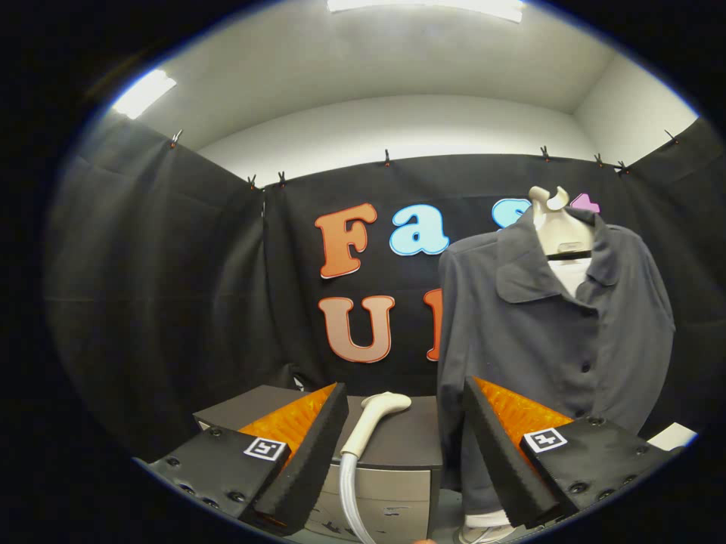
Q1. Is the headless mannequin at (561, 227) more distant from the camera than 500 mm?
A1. no

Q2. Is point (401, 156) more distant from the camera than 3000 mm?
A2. no

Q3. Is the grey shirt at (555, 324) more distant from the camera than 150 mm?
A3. yes

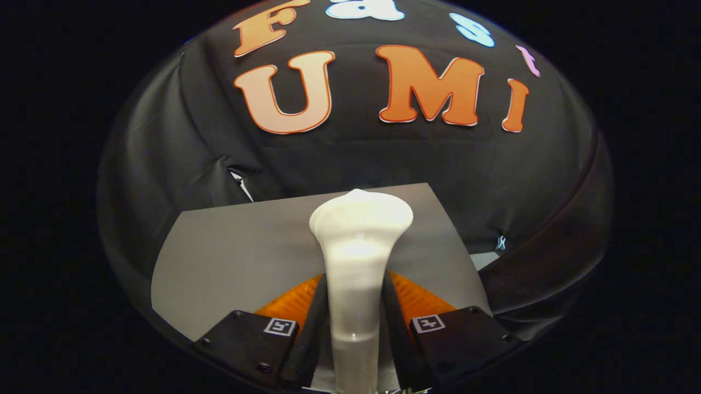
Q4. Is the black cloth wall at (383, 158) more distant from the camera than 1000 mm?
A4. no

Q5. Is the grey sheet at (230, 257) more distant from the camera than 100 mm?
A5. yes

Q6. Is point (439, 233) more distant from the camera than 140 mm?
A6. yes

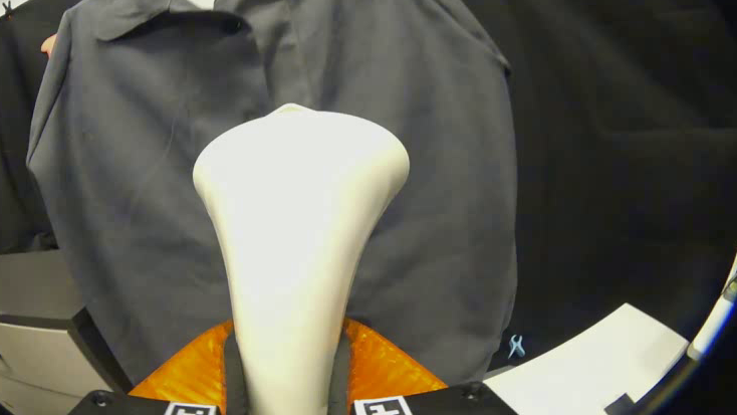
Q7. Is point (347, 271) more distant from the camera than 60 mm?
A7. yes

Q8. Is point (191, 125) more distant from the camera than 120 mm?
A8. yes

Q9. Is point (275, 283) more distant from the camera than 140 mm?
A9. no

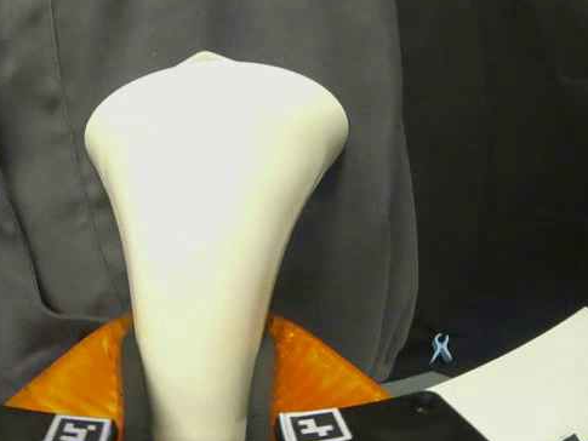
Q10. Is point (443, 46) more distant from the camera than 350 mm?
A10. yes

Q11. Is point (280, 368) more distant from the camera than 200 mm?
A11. no

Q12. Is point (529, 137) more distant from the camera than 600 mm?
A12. yes

